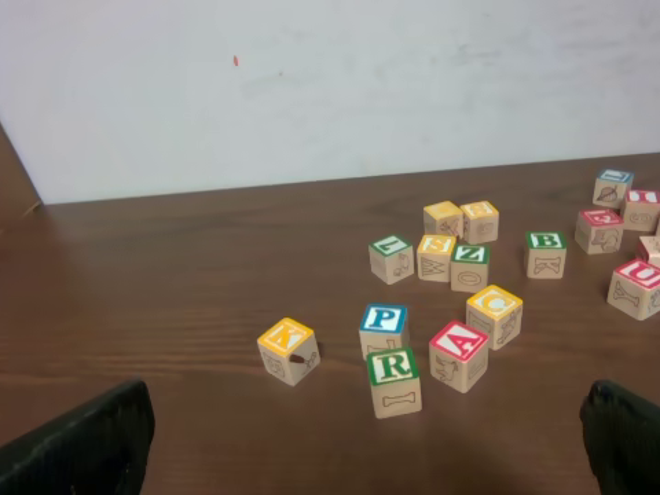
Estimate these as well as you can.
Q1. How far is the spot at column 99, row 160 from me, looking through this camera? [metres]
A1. Approximately 0.658 metres.

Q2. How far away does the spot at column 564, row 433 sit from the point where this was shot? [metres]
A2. I'd say 0.250 metres.

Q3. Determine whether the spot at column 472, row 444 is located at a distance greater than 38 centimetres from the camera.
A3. no

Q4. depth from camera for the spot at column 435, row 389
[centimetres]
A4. About 29.2 centimetres.

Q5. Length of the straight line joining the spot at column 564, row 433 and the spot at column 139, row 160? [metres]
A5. It's about 0.615 metres.

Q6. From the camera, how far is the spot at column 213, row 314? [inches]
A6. Estimated at 15.9 inches.

